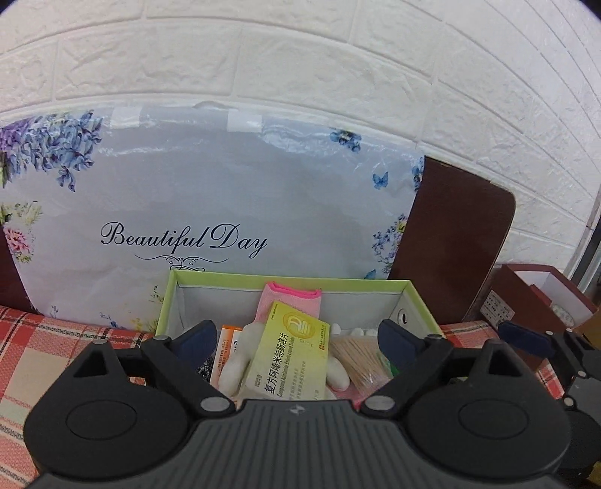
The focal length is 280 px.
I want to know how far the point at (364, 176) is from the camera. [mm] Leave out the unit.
256
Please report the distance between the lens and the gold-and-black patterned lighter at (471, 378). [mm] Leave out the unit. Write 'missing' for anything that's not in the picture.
missing
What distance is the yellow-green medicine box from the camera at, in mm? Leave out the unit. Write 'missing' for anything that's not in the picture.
230
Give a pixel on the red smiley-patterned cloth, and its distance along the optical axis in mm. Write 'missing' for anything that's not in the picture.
missing
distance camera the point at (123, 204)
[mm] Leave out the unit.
220
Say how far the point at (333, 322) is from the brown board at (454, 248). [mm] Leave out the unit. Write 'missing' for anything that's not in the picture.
189
